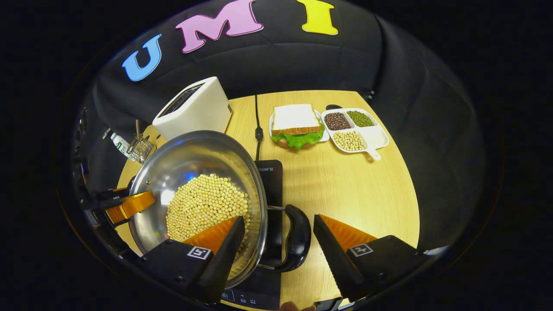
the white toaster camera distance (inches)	9.9
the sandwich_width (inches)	4.3
